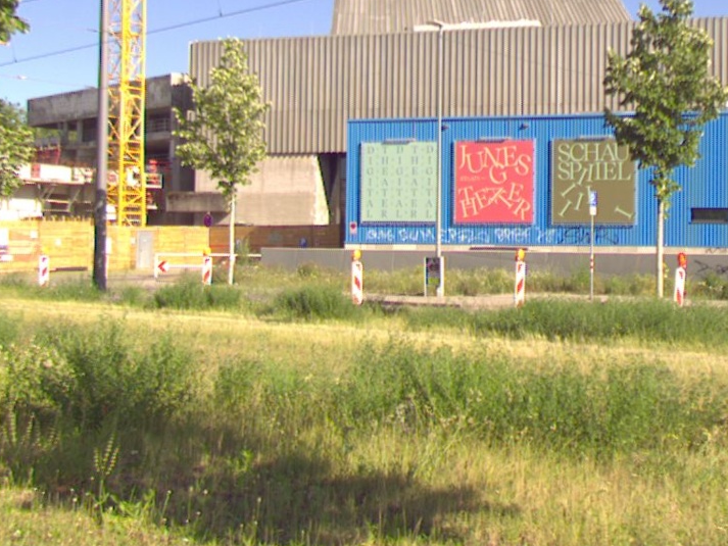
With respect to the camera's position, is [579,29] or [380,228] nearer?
[380,228]

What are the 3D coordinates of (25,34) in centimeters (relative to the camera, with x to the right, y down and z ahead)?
(-298, -207, 923)

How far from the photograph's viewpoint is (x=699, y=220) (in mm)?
49843

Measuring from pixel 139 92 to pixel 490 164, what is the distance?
1344 inches

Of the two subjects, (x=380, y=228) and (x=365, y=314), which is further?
(x=380, y=228)

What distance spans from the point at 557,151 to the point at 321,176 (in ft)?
99.6

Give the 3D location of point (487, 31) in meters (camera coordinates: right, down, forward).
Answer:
(9.59, -18.18, 77.19)

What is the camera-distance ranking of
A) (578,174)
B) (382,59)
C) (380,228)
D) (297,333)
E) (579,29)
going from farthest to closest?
(382,59) → (579,29) → (380,228) → (578,174) → (297,333)

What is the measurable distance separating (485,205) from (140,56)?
35.1m

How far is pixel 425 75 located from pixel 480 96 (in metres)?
4.53

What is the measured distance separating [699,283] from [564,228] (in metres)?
20.1

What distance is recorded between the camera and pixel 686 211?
49.9 meters

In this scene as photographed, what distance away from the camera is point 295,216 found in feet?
259

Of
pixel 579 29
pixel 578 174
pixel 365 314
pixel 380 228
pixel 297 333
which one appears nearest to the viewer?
pixel 297 333

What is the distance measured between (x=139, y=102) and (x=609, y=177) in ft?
131

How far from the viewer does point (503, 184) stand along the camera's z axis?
174 ft

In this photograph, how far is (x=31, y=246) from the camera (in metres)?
56.5

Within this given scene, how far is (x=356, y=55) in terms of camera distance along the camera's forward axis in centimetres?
7689

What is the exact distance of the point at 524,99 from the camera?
72441mm

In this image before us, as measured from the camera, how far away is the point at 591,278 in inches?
1314

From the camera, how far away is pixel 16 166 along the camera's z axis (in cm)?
3333

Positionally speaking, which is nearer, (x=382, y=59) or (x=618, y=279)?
(x=618, y=279)

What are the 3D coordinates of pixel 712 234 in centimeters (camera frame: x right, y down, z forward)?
(1742, -186, 4951)
